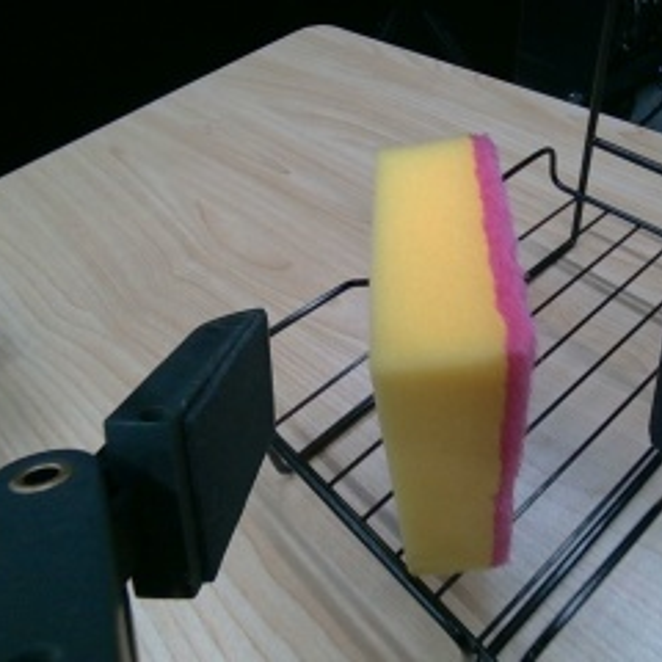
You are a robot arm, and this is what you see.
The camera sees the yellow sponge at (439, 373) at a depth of 10.4 cm.
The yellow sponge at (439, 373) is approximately 2.8 cm in width.
